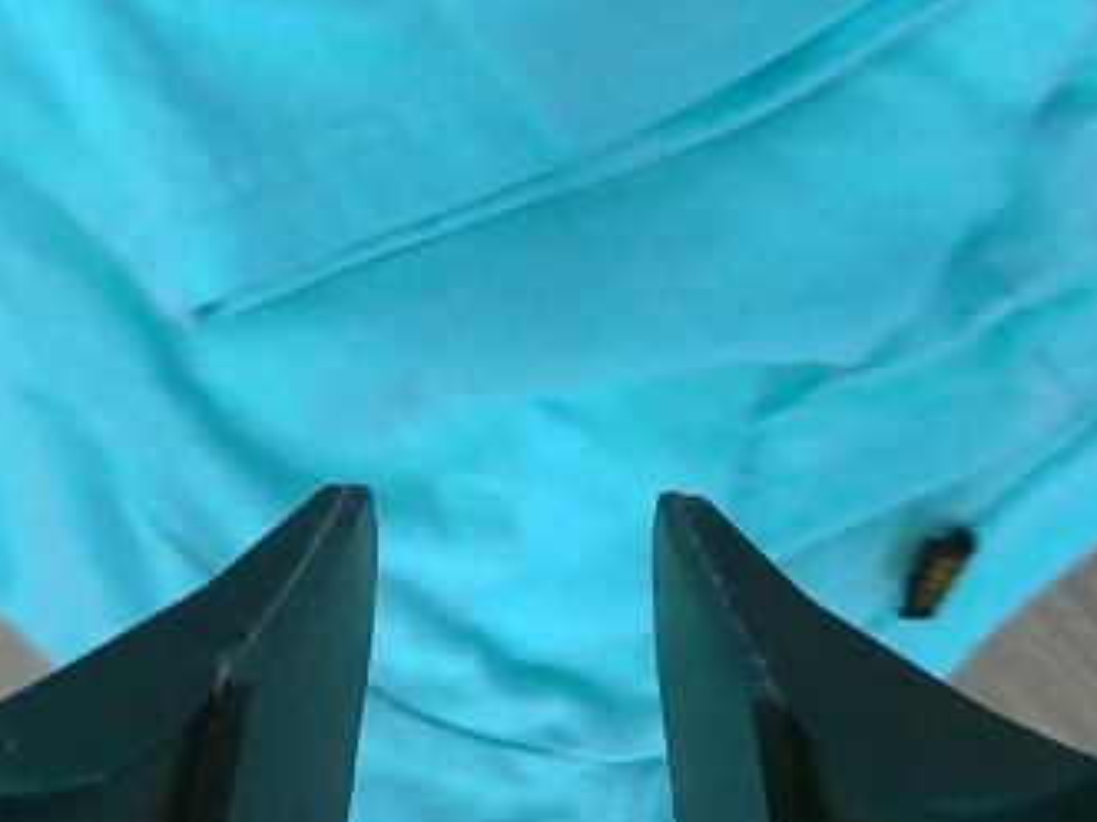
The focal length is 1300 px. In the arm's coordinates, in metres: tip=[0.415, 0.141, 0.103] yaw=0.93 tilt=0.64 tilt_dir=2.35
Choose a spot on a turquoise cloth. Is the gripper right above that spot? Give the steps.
Turquoise cloth: pixel (140, 54)
Spot straight below the gripper: (465, 367)
Gap right in the picture ≈ -0.050 m
Gap up in the picture ≈ 0.051 m
Picture right, in the arm's axes = (cos(yaw), sin(yaw)) = (cos(0.93), sin(0.93)) = (0.598, 0.802)
Picture up, in the arm's axes = (-sin(yaw), cos(yaw)) = (-0.802, 0.598)
Move = gap right × picture right + gap up × picture up = -0.050 × (0.598, 0.802) + 0.051 × (-0.802, 0.598) = (-0.071, -0.010) m
Target = tip + move = (0.415, 0.141) + (-0.071, -0.010) = (0.344, 0.131) m
Length of the move = √((-0.071)² + (-0.010)²) = 0.072 m
Lined up (within 0.02 m)? 0.072 ≥ 0.02, so no
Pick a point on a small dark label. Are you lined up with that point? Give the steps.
Small dark label: pixel (942, 551)
Spot straight below the gripper: (465, 367)
Gap right in the picture ≈ 0.090 m
Gap up in the picture ≈ -0.039 m
Picture right, in the arm's axes = (cos(yaw), sin(yaw)) = (cos(0.93), sin(0.93)) = (0.598, 0.802)
Picture up, in the arm's axes = (-sin(yaw), cos(yaw)) = (-0.802, 0.598)
Move = gap right × picture right + gap up × picture up = 0.090 × (0.598, 0.802) + (-0.039) × (-0.802, 0.598) = (0.085, 0.049) m
Target = tip + move = (0.415, 0.141) + (0.085, 0.049) = (0.500, 0.190) m
Length of the move = √(0.085² + 0.049²) = 0.098 m
Lined up (within 0.02 m)? 0.098 ≥ 0.02, so no
